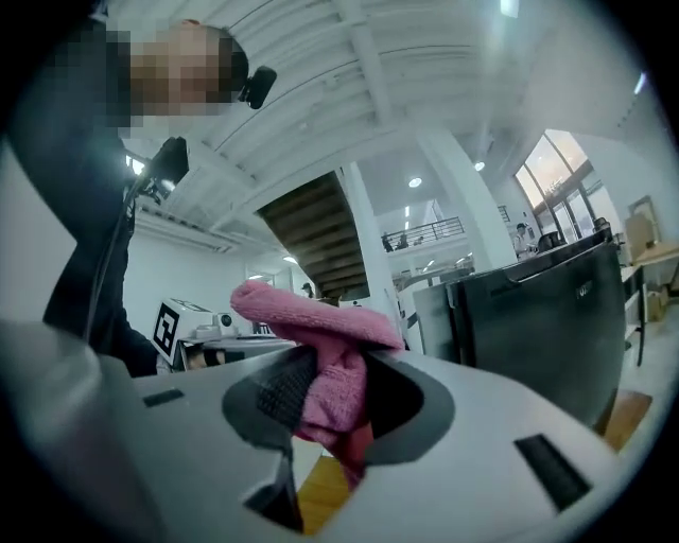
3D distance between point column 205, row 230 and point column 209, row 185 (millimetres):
965
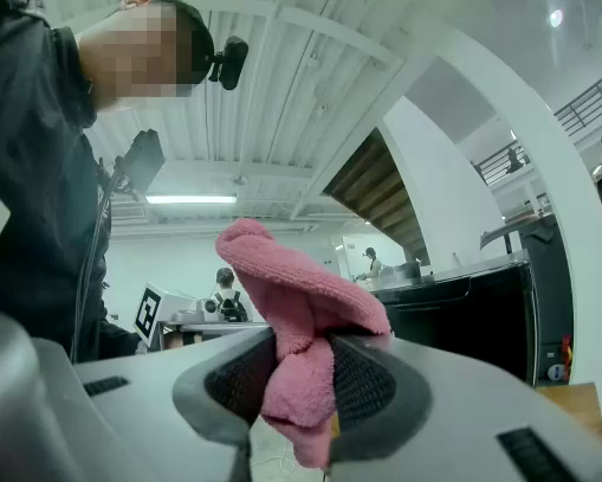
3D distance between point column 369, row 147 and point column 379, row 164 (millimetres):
311
